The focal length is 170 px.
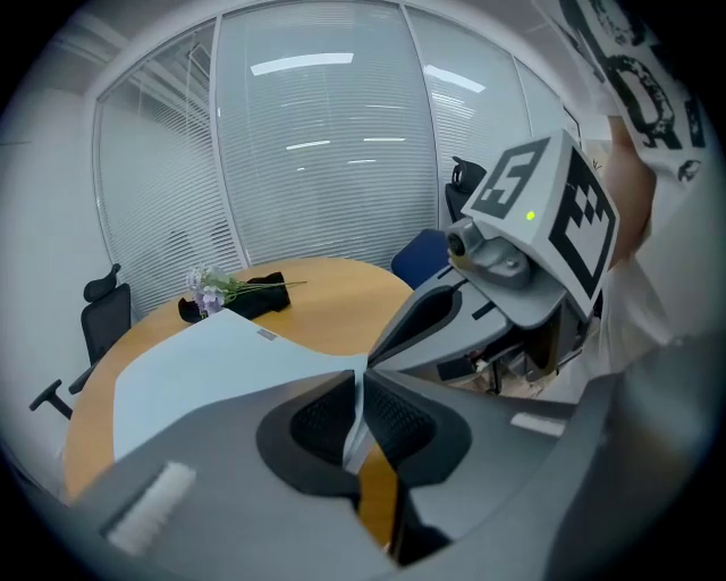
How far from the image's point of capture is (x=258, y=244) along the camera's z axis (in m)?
0.77

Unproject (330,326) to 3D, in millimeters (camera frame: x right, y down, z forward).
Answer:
(-50, 72, 300)

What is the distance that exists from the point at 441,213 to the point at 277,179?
89.5 centimetres

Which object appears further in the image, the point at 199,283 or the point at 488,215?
the point at 199,283

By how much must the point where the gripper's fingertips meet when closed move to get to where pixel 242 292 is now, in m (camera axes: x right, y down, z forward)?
(-0.308, -0.039, 0.281)

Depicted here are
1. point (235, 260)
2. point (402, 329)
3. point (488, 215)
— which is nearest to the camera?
point (488, 215)

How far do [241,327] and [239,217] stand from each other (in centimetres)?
75.1

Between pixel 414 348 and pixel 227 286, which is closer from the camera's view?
pixel 414 348

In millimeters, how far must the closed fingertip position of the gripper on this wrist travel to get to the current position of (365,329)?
174

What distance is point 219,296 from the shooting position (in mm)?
320

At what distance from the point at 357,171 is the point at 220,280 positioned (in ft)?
2.45

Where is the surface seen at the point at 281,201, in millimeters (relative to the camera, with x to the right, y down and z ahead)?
(-360, -404, 718)

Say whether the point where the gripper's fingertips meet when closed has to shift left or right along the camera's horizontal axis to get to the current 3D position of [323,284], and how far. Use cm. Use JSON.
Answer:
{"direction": "left", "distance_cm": 10.5}

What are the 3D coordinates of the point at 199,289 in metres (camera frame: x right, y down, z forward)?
(-0.349, 0.008, 0.293)

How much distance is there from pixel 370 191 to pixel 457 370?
2.865 feet

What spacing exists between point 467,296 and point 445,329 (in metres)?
0.03

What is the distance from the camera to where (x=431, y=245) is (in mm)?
666

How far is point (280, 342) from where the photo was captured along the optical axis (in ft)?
0.59

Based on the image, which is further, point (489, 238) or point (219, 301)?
point (219, 301)

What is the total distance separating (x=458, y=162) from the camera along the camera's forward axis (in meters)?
0.62

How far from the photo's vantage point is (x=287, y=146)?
0.62 meters

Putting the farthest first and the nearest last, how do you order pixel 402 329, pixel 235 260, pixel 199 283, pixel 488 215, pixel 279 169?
pixel 235 260 > pixel 279 169 > pixel 199 283 > pixel 402 329 > pixel 488 215

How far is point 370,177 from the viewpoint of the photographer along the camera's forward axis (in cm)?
75.6

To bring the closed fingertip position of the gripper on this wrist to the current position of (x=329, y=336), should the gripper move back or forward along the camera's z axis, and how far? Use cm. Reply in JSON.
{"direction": "forward", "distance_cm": 16.6}

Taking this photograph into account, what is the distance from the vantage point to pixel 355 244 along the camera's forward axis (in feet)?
2.88

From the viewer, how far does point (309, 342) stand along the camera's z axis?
268mm

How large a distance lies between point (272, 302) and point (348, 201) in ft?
2.10
